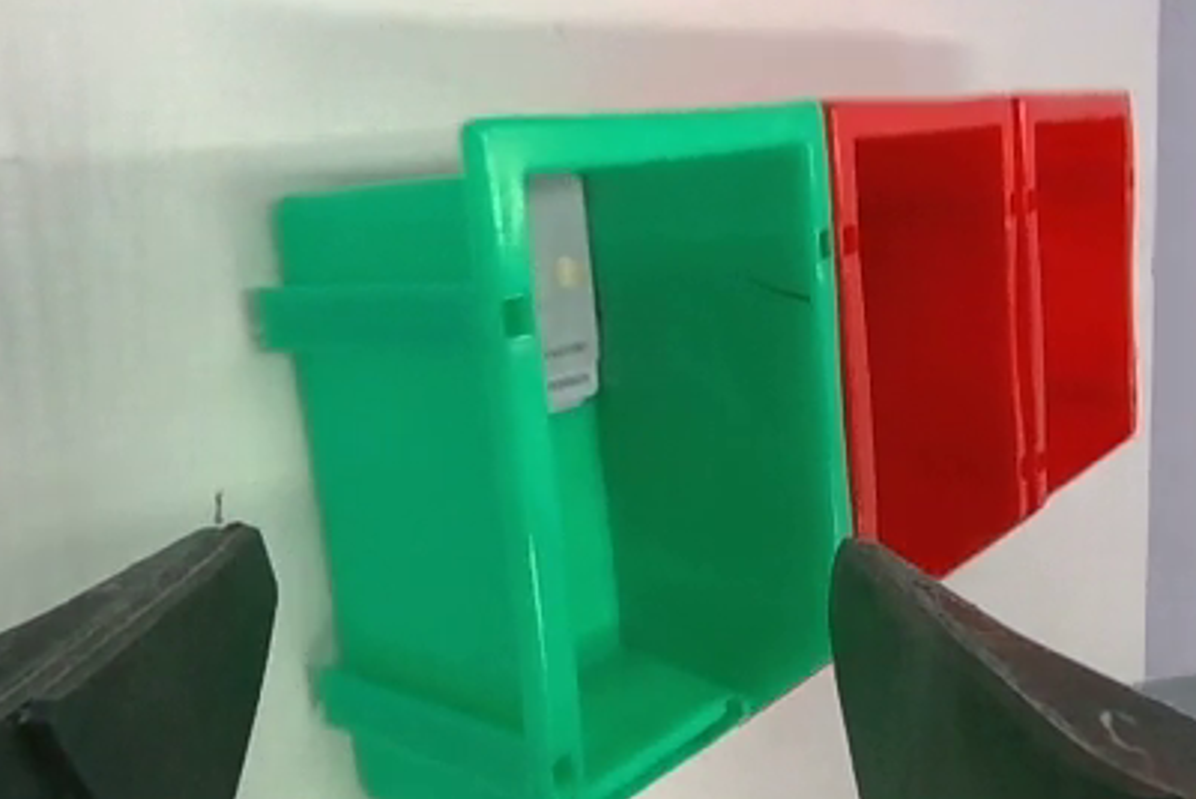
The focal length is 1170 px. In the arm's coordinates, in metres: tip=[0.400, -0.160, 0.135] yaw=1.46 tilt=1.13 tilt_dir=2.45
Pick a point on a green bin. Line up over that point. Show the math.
Green bin: at (701, 504)
Spot straight below the gripper: (82, 467)
Offset right in the picture ≈ 0.151 m
Offset up in the picture ≈ -0.015 m
Picture right, in the arm's axes = (cos(yaw), sin(yaw)) = (cos(1.46), sin(1.46)) = (0.111, 0.994)
Picture up, in the arm's axes = (-sin(yaw), cos(yaw)) = (-0.994, 0.111)
Move = offset right · picture right + offset up · picture up = 0.151 · (0.111, 0.994) + (-0.015) · (-0.994, 0.111) = (0.032, 0.148) m
New position = tip + move = (0.400, -0.160) + (0.032, 0.148) = (0.432, -0.012) m
Length of the move = √(0.032² + 0.148²) = 0.151 m
Lined up to begin with (within 0.02 m)? 0.151 ≥ 0.02, so no
